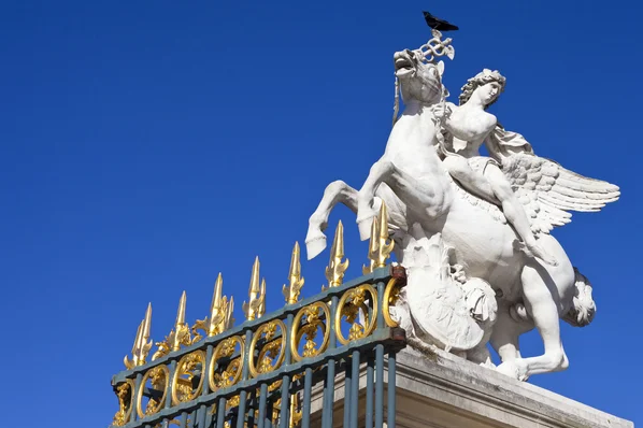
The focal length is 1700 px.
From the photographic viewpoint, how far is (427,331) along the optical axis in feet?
37.4

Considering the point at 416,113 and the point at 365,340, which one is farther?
the point at 416,113

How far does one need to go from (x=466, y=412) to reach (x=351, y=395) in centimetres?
207

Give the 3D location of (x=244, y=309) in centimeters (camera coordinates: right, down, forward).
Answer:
(-44, 54, 960)

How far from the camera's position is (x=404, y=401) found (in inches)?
388

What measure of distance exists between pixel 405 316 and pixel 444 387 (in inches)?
52.3

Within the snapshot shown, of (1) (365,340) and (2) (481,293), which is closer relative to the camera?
(1) (365,340)

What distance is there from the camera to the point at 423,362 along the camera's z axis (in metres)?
10.1

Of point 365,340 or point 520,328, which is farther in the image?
point 520,328

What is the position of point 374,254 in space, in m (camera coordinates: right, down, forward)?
(0.28, 0.21, 8.85)

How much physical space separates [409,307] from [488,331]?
103cm

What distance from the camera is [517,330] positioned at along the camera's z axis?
1306cm

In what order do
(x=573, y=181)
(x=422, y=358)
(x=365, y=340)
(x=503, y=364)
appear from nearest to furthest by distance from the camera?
(x=365, y=340), (x=422, y=358), (x=503, y=364), (x=573, y=181)

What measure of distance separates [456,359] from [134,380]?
2.10m

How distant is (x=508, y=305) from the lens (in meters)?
13.1

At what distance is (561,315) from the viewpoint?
44.4ft

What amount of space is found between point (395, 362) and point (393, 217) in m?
4.26

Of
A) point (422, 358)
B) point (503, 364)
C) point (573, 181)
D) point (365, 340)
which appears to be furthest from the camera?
point (573, 181)

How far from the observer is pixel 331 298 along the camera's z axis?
29.2 feet

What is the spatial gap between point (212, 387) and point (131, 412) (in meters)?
1.00

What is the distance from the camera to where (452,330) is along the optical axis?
38.1 feet

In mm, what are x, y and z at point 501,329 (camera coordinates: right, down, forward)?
(1375, 883, 12950)

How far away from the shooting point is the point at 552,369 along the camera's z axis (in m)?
12.6
